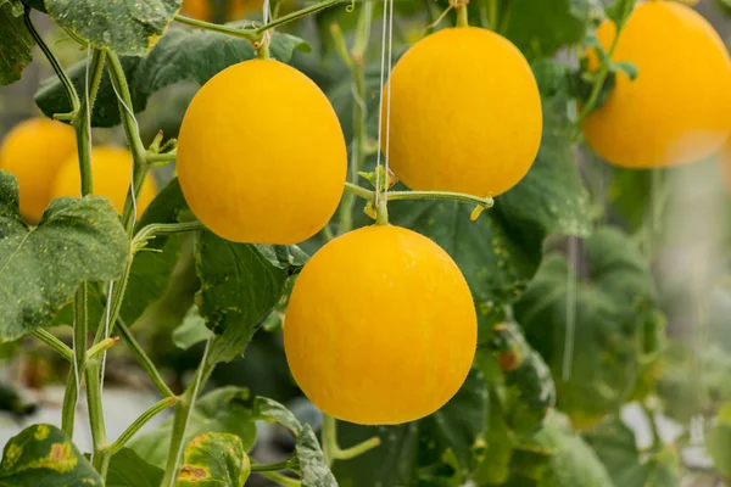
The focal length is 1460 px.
<question>how wide would u say the round yellow fruit seen at column 379, row 328 is
(Unit: inches) Roughly is fine. Tell me briefly.</question>
<answer>Maybe 6 in.</answer>
<question>Report the longest visible dimension of the green vine stem seen at column 422, row 196. (Unit: inches) Roughly is fine. Tell me briefly.</question>
<answer>It's about 4 in long.</answer>
<question>I'm curious how long the green leaf seen at column 165, row 68 is. (Unit: inches) Roughly is fine. Tell me briefly.</question>
<answer>9 in.</answer>
